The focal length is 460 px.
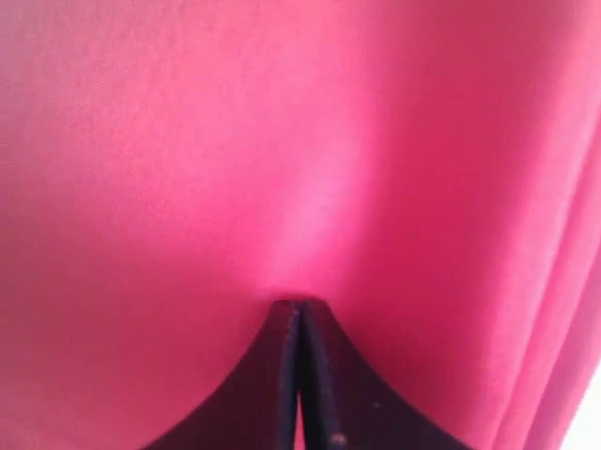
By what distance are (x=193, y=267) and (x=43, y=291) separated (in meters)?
0.039

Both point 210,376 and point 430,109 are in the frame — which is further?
point 210,376

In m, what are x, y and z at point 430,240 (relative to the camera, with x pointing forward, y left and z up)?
(0.108, -0.031, -0.008)

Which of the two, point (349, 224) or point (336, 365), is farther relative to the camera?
point (349, 224)

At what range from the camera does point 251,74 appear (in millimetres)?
102

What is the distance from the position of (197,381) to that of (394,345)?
0.052 meters

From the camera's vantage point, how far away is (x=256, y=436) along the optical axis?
0.063m

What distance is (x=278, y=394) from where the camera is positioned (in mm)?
75

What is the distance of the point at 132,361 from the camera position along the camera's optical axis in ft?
0.399

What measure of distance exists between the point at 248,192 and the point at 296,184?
1.2 centimetres

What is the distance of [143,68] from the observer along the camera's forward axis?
10.3 centimetres

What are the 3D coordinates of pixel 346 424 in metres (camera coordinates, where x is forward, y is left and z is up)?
(0.066, -0.007, -0.031)

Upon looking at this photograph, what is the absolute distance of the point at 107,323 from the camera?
0.391 feet

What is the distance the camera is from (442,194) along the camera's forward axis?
0.105 m

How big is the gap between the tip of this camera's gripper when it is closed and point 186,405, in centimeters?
3.6

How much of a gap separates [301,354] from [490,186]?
2.20 inches

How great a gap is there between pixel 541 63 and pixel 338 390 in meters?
0.076

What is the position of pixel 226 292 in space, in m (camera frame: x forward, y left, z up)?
(0.116, 0.018, -0.022)

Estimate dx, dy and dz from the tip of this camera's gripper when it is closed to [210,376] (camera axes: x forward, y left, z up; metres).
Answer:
(0.002, 0.023, -0.013)

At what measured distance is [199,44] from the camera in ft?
0.331

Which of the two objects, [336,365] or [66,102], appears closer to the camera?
[336,365]

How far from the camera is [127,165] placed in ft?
0.358

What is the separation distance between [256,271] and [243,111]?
0.039 metres

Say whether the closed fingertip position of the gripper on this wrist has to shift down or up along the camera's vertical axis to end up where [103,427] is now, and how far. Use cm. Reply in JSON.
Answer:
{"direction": "down", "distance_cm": 2.8}

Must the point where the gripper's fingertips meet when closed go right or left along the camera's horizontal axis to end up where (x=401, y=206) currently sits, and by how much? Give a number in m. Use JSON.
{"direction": "right", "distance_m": 0.024}
